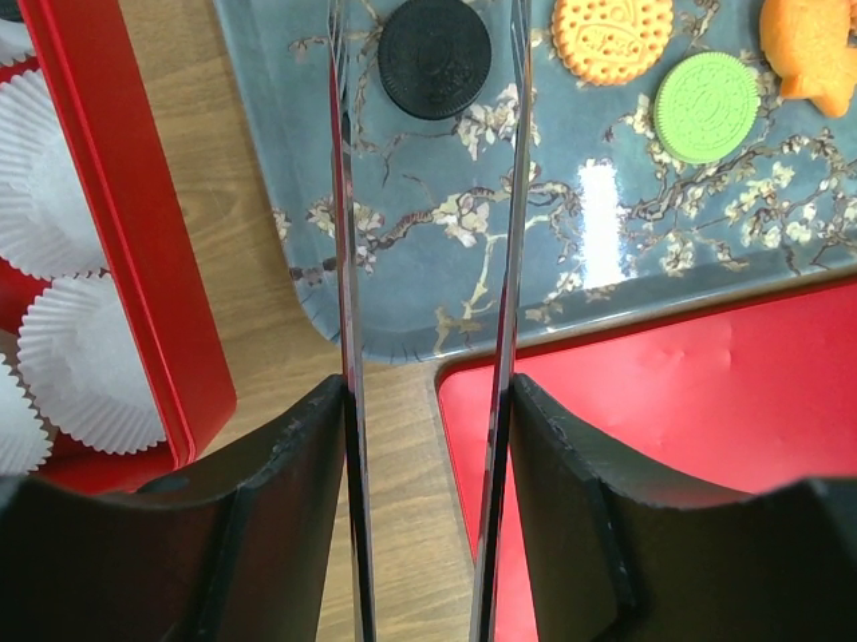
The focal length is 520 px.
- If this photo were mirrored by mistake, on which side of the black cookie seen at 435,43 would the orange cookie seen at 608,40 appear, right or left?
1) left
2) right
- 1
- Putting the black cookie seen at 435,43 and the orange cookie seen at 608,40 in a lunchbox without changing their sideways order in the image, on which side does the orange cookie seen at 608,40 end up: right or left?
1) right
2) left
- 1
